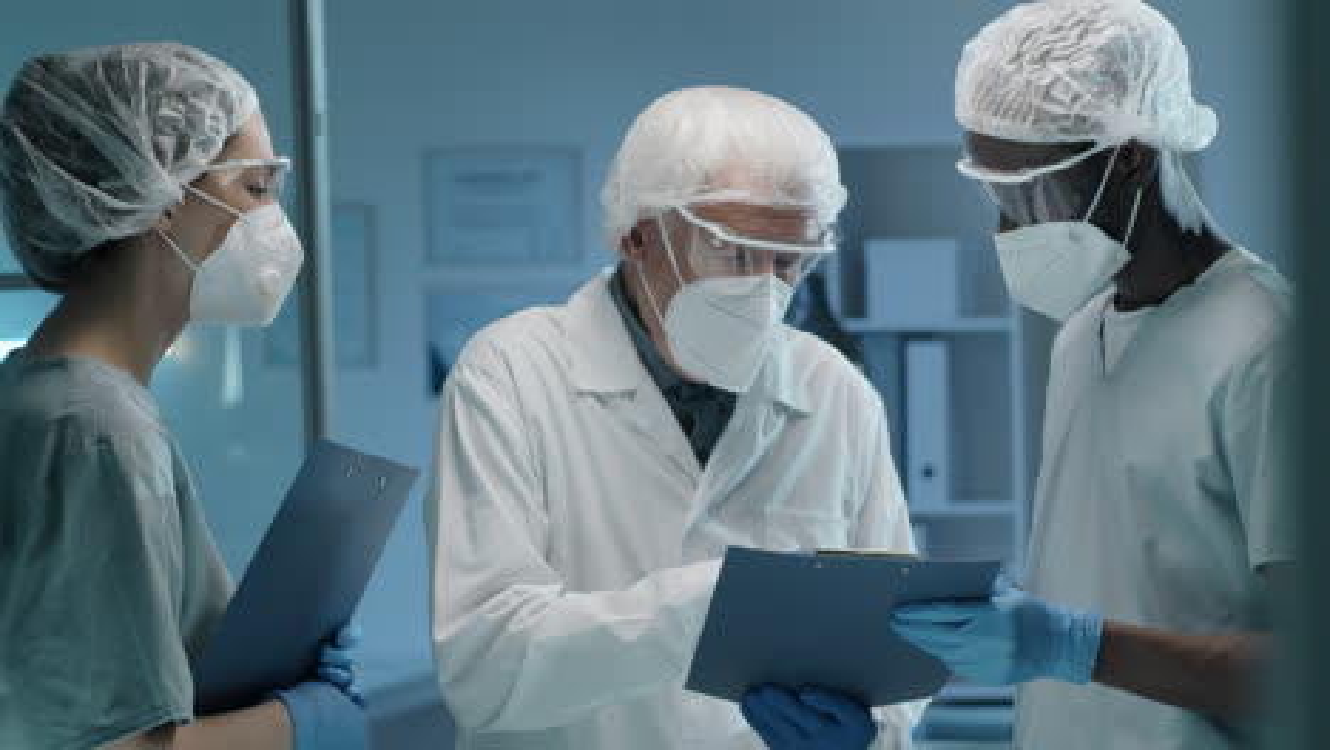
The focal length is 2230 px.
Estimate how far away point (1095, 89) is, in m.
2.124
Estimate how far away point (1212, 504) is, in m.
2.017
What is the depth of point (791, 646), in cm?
204.3
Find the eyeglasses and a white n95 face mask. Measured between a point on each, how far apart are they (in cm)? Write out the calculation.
Eyeglasses: at (754, 251), depth ≈ 226.8 cm
White n95 face mask: at (723, 325), depth ≈ 225.1 cm
Offset across the image ≈ 8.2 cm
Depth offset = 226.8 - 225.1 = 1.7 cm
Distance = √(offset across the image² + depth offset²) = √(8.2² + 1.7²) = 8.4 cm
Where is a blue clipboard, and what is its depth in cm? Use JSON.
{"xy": [825, 623], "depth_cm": 201.9}
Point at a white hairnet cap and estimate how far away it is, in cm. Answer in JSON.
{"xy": [720, 157], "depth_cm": 223.7}
